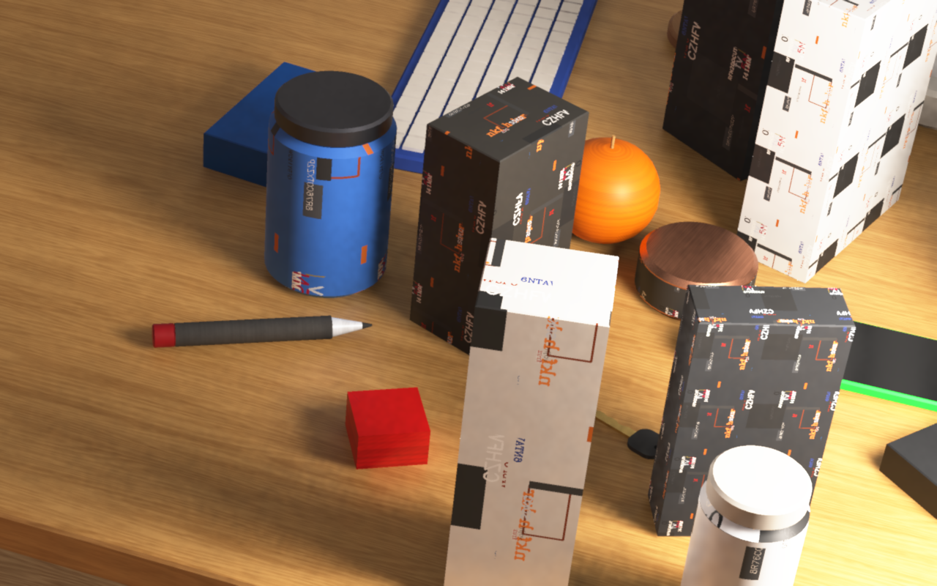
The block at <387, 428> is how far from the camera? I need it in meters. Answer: 1.22
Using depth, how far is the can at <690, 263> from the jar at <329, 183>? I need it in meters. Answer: 0.26
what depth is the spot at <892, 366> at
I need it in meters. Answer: 1.35
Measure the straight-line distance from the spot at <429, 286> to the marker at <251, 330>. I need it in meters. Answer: 0.12
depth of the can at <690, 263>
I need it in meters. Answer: 1.38
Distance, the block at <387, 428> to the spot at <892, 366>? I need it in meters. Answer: 0.37
